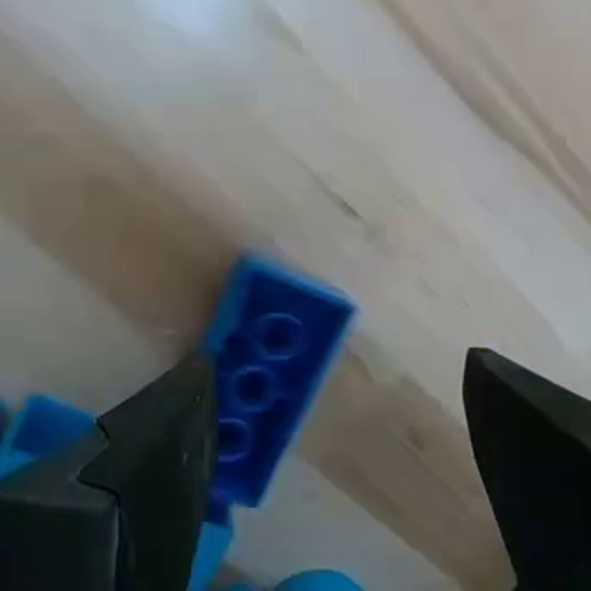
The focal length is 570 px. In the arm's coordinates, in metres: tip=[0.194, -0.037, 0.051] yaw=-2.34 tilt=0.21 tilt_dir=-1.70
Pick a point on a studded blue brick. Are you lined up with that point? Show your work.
Studded blue brick: at (261, 374)
Where the gripper would land: (294, 313)
Gap right in the image ≈ -0.009 m
Gap up in the image ≈ -0.016 m
Image right, in the arm's axes = (cos(yaw), sin(yaw)) = (cos(-2.34), sin(-2.34)) = (-0.696, -0.718)
Image up, in the arm's axes = (-sin(yaw), cos(yaw)) = (0.718, -0.696)
Move = gap right · image right + gap up · image up = -0.009 · (-0.696, -0.718) + (-0.016) · (0.718, -0.696) = (-0.005, 0.018) m
Target = tip + move = (0.194, -0.037) + (-0.005, 0.018) = (0.189, -0.019) m
Distance to move = √((-0.005)² + 0.018²) = 0.019 m
Lined up (within 0.02 m)? 0.019 < 0.02, so yes
